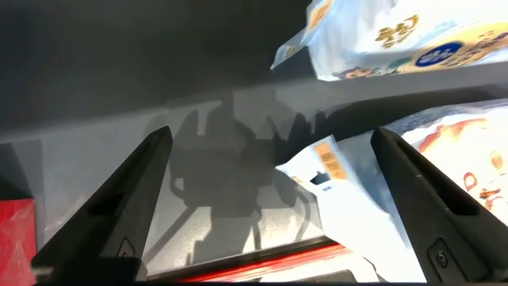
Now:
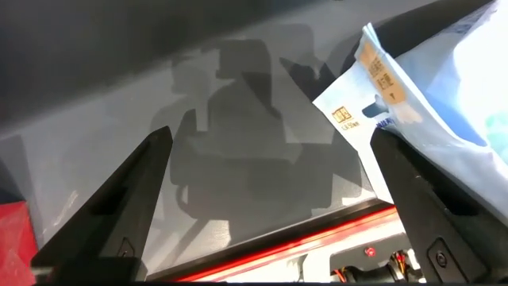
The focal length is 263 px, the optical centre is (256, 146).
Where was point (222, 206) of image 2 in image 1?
[209, 227]
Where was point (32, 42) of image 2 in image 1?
[69, 64]
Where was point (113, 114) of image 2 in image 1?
[130, 137]
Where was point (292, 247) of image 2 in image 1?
[260, 269]
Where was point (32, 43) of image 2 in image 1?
[68, 64]
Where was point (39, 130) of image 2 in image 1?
[59, 139]
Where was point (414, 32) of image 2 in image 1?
[371, 118]
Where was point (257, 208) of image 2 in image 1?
[237, 233]
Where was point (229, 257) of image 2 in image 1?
[208, 271]
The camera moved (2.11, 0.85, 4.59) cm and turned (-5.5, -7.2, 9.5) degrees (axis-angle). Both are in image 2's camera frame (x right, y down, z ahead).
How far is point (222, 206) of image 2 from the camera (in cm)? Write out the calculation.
Match in image 1: (209, 227)
Lens distortion: small
Without the rotation = (209, 227) rotated by (5.5, 7.2, -9.5) degrees = (255, 203)
Parallax in x = 255 - 222 = 33 px
Pixels from centre = 255 - 256 = -1 px
Depth = (focal length · move right - pixels from centre · move ahead) / parallax = (263 · 2.11 - (-1) · 4.59) / 33 = (554.93 - (-4.59)) / 33 = 559.52 / 33 = 17.0 cm
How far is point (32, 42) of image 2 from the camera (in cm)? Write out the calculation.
Match in image 1: (69, 64)
Lens distortion: small
Without the rotation = (69, 64) rotated by (5.5, 7.2, -9.5) degrees = (98, 71)
Parallax in x = 98 - 32 = 66 px
Pixels from centre = 98 - 256 = -158 px
Depth = (focal length · move right - pixels from centre · move ahead) / parallax = (263 · 2.11 - (-158) · 4.59) / 66 = (554.93 - (-725.22)) / 66 = 1280.15 / 66 = 19.4 cm
